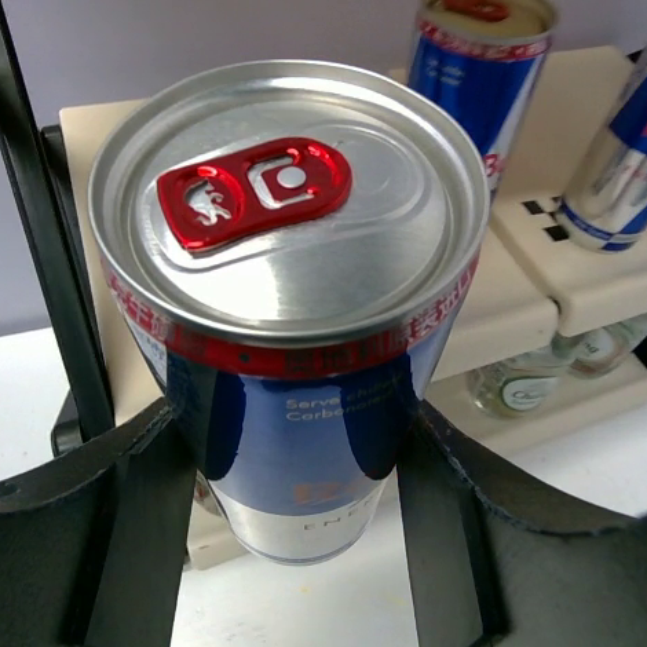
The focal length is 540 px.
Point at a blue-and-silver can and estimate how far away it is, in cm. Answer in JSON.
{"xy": [481, 48], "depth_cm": 18.9}
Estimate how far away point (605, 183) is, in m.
0.29
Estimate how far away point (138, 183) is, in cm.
6.6
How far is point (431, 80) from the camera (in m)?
0.20
